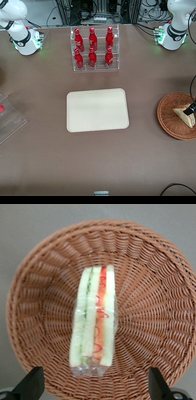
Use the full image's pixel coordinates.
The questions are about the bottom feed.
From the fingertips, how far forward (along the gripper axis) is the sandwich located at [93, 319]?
2.3 in
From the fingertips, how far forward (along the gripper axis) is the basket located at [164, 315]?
5.7 in
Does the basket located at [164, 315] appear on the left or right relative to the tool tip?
Right
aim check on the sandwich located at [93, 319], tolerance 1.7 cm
No
